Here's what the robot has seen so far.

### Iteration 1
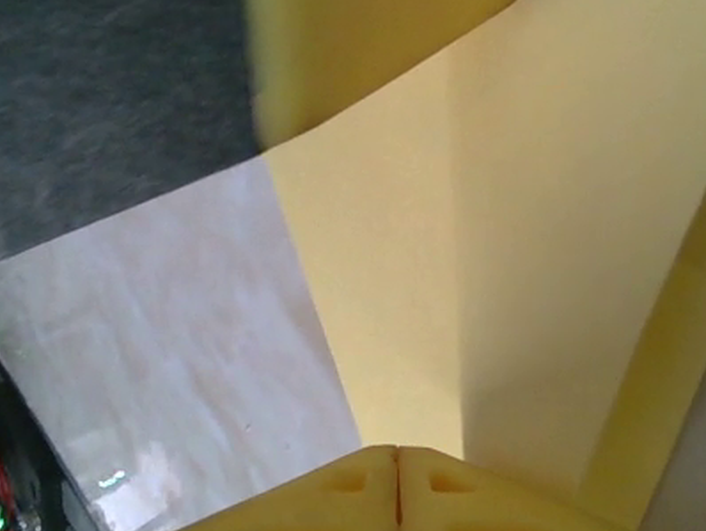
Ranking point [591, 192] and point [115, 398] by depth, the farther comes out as point [115, 398].
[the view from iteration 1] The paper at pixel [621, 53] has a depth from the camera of 0.08 m.
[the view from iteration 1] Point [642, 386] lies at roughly 0.08 m from the camera.

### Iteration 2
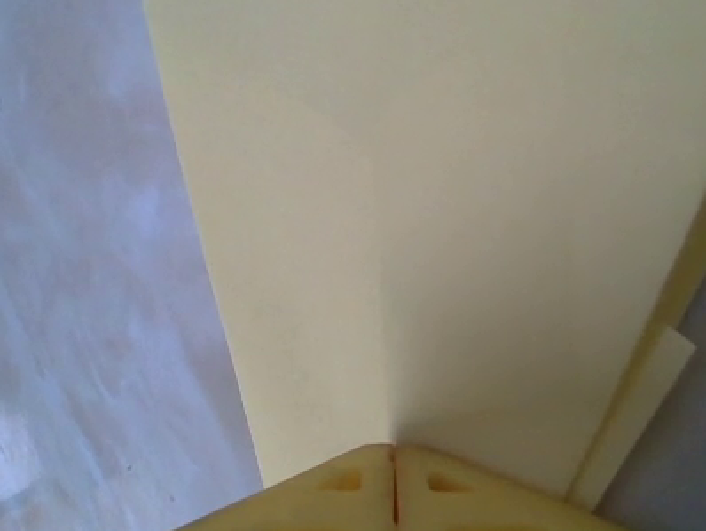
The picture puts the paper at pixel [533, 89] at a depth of 0.07 m.
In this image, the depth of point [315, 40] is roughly 0.09 m.
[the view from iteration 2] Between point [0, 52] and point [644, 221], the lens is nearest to point [644, 221].
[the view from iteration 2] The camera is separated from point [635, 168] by 0.07 m.

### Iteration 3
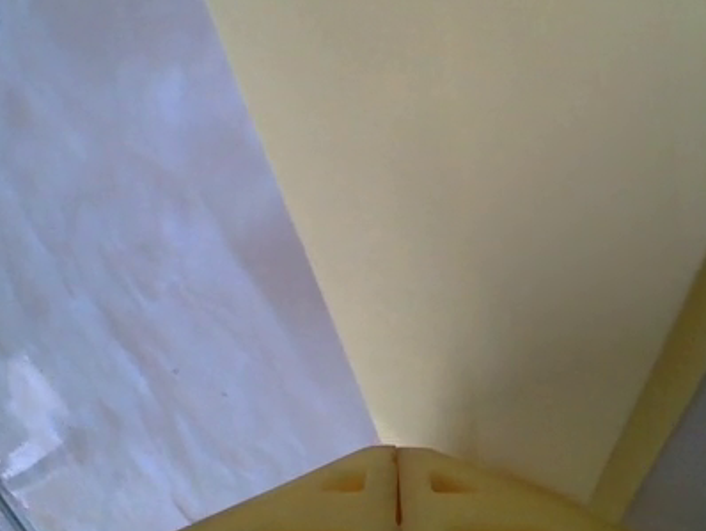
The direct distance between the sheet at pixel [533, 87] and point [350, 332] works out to 0.05 m.

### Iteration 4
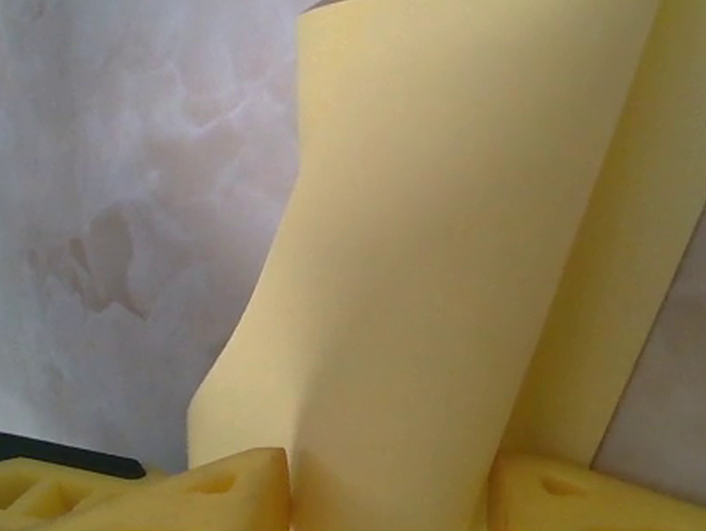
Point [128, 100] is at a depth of 0.17 m.

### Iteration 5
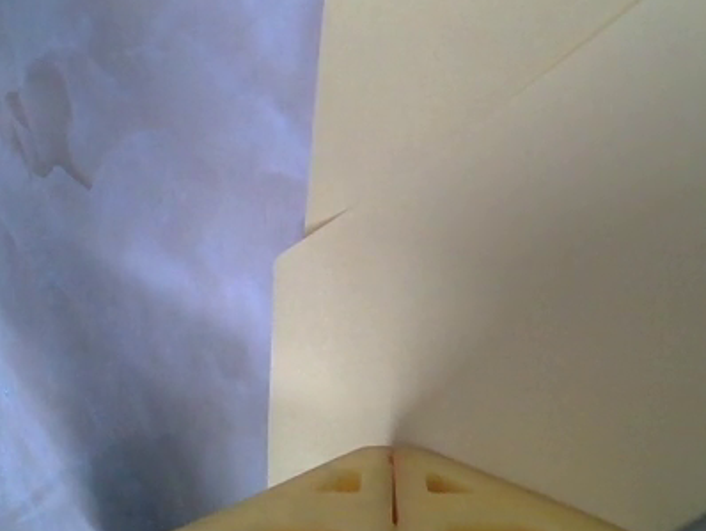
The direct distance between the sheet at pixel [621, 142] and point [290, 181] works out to 0.05 m.

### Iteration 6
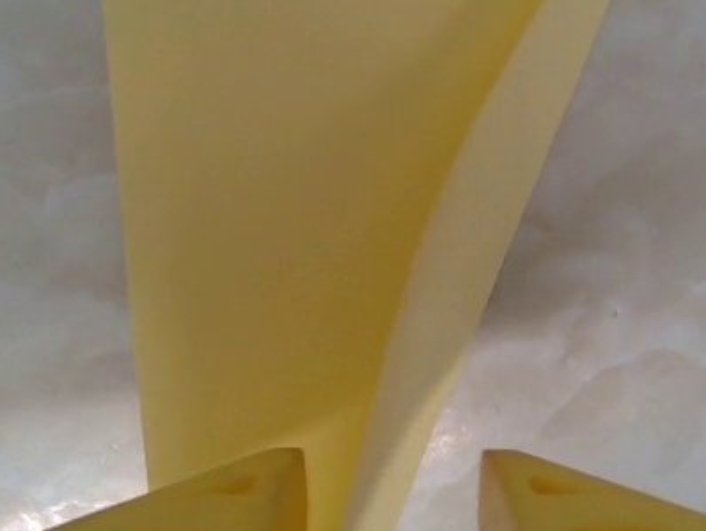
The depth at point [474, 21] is 0.11 m.
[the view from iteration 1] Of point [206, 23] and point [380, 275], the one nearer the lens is point [206, 23].
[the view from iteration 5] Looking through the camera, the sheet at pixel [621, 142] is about 0.06 m away.
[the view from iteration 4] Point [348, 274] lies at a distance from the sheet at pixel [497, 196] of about 0.02 m.
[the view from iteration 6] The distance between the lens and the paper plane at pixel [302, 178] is 0.11 m.
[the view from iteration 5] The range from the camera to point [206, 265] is 0.12 m.
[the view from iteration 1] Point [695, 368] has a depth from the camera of 0.08 m.
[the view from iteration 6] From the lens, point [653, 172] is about 0.12 m away.
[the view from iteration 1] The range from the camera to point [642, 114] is 0.08 m.
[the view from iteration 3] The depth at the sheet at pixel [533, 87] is 0.08 m.
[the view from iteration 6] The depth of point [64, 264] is 0.11 m.
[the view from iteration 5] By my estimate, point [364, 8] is 0.08 m from the camera.
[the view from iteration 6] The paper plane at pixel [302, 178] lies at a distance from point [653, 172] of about 0.06 m.
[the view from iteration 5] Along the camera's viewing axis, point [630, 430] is 0.07 m out.
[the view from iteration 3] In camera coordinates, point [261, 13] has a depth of 0.10 m.
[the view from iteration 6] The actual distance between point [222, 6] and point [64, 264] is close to 0.05 m.
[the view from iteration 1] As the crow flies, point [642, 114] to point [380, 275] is 0.05 m.
